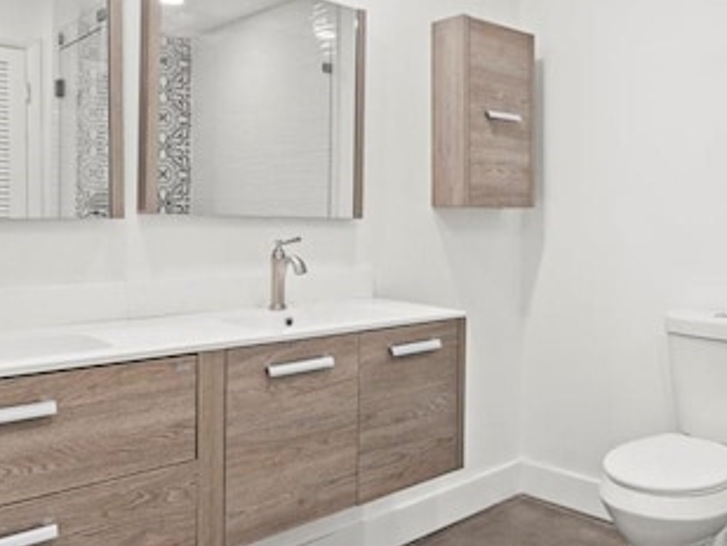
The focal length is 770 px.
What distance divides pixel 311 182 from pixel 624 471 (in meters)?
1.27

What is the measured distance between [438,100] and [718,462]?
155 cm

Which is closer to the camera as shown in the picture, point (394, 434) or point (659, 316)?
point (394, 434)

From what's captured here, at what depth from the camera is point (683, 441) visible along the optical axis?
87.6 inches

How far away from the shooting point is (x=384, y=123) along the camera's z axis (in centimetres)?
266

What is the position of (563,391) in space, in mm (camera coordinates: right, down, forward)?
(801, 472, 2999)

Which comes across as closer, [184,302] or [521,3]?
[184,302]

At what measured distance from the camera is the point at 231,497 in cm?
183

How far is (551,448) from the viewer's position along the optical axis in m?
3.04

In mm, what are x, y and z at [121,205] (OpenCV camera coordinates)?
(-604, -175, 2090)

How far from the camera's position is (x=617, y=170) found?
109 inches

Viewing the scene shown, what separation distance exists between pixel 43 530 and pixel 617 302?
6.55 ft

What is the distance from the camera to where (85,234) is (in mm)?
2069

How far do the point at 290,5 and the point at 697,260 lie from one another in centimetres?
158

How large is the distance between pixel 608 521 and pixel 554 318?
79 centimetres

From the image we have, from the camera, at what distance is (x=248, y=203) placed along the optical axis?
2.32m

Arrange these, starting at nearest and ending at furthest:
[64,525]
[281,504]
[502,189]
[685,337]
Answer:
[64,525] → [281,504] → [685,337] → [502,189]

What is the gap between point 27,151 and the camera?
1965 millimetres

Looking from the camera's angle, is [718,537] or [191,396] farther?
[718,537]

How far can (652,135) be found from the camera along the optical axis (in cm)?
264

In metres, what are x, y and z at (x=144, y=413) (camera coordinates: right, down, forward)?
(-0.44, 0.29, 1.69)

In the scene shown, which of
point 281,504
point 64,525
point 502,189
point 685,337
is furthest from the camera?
point 502,189

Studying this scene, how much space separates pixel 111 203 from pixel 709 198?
6.08 ft
